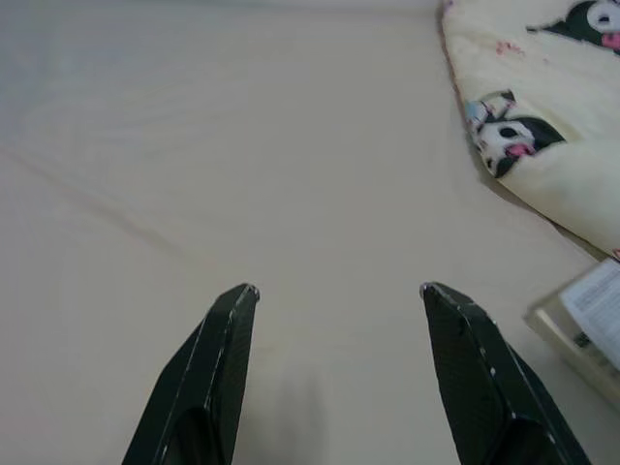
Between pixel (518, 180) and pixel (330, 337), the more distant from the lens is pixel (518, 180).
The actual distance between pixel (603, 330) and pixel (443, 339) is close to 407 mm.
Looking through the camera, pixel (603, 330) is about 401 mm away.
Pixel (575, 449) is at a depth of 64 mm.
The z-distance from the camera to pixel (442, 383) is 97 mm.
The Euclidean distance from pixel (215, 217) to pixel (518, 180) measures 378 mm.
